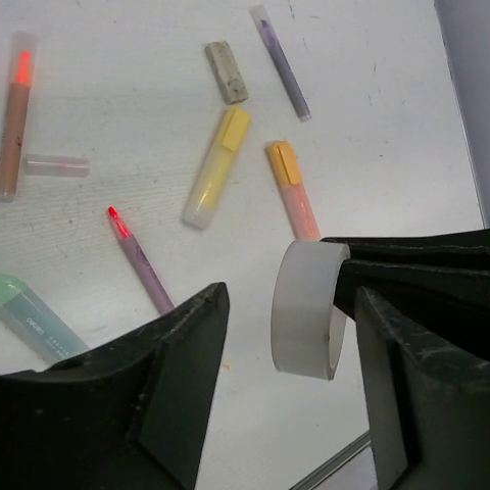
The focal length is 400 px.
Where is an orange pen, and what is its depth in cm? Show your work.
Location: (25, 43)
Edge pixels: (5, 201), (26, 33)
Apparent size = √((26 - 5)² + (201 - 33)²) = 169 px
Actual size ≈ 12.3 cm
Depth = focal length · actual size / apparent size = 400 · 12.3 / 169 = 29.1 cm
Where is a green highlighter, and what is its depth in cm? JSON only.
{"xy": [11, 298], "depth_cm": 26.2}
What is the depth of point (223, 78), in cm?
36.3
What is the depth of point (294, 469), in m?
0.39
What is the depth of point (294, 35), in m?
0.43
